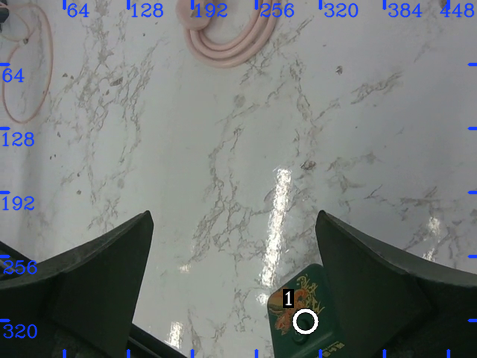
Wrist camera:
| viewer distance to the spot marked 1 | 184 millimetres |
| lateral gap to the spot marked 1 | right by 45 millimetres |
